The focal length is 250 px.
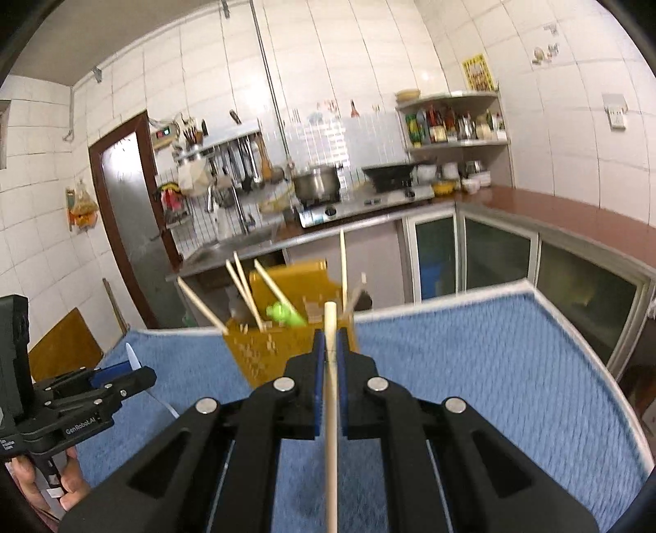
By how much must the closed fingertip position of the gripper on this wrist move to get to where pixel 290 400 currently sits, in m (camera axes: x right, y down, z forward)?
(-0.014, 0.007, -0.053)

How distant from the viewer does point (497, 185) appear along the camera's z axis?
1381mm

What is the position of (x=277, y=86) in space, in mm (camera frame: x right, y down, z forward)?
(-334, -1197, 1313)

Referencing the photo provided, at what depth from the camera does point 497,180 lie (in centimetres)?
136.8

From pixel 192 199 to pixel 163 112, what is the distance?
71.3 centimetres

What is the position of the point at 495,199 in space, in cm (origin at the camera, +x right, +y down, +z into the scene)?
(84.0, -35.0, 103.3)

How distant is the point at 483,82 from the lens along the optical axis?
1.09 m

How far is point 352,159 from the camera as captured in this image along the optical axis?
5.154 ft

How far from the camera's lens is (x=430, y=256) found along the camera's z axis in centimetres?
126.7

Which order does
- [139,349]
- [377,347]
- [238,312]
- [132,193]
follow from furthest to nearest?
[132,193]
[139,349]
[377,347]
[238,312]

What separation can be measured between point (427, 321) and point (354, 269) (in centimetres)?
86.4

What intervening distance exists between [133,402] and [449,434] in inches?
20.72

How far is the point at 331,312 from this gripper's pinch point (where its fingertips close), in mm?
14

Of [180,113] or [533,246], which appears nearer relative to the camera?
[533,246]

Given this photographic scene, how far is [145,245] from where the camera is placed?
1.55m

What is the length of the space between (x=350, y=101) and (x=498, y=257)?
52.46 inches

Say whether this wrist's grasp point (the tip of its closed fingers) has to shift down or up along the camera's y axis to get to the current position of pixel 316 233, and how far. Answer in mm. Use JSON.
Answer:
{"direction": "up", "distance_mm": 198}

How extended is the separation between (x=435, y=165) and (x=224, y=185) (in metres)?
1.36

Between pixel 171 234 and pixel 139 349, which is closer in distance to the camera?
pixel 139 349

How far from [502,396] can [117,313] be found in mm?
2426

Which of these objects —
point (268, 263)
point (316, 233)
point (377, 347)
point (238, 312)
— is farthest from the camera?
point (268, 263)

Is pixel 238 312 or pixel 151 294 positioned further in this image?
pixel 151 294

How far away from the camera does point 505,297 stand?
0.39 metres

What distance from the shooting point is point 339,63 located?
1314 millimetres

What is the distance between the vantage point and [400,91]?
1441 mm

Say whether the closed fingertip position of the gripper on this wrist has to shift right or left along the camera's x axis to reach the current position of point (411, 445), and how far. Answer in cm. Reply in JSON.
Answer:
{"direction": "right", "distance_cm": 2.1}

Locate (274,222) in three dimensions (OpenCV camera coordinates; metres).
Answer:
(-0.344, -0.303, 1.583)
